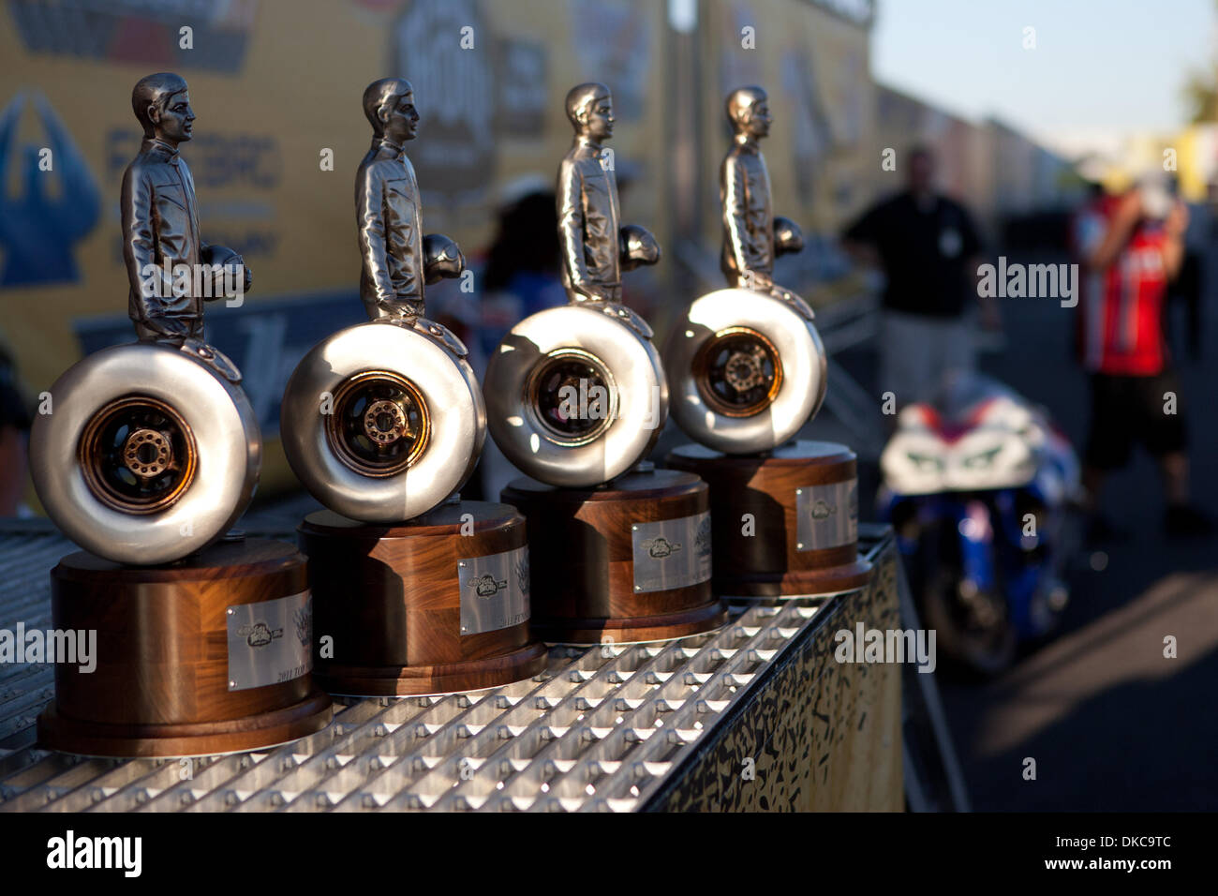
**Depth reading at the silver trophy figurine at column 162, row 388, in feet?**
4.7

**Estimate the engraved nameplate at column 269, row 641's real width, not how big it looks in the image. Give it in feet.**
0.3

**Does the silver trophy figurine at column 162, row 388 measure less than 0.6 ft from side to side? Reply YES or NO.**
YES.

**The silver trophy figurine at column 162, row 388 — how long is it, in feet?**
1.1

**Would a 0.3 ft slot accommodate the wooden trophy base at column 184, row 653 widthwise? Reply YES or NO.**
NO.

